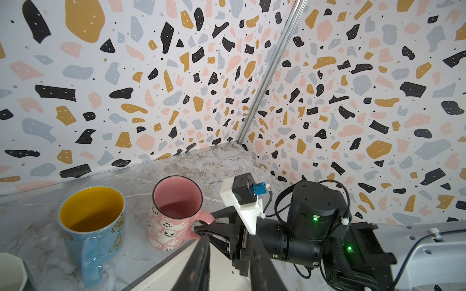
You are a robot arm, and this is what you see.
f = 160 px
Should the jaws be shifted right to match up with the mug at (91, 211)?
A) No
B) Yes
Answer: A
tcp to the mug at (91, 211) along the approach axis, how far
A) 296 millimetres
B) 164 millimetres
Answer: B
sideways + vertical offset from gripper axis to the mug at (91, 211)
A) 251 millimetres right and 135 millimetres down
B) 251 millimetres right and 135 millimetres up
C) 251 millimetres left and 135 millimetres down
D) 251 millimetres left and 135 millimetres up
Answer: C
